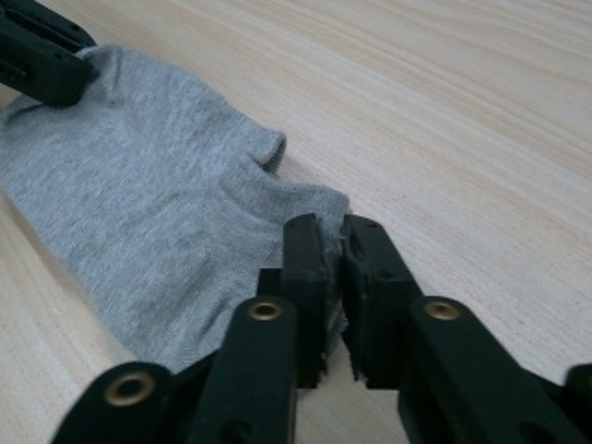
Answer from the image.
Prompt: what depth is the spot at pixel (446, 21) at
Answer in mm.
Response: 193 mm

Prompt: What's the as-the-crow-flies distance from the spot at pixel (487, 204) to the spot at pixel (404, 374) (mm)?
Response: 91 mm

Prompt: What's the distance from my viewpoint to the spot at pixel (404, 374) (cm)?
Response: 7.3 cm

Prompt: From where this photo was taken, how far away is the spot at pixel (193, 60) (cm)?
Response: 19.5 cm

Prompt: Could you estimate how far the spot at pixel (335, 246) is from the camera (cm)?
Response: 9.5 cm

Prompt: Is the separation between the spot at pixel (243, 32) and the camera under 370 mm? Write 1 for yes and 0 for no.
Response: 1

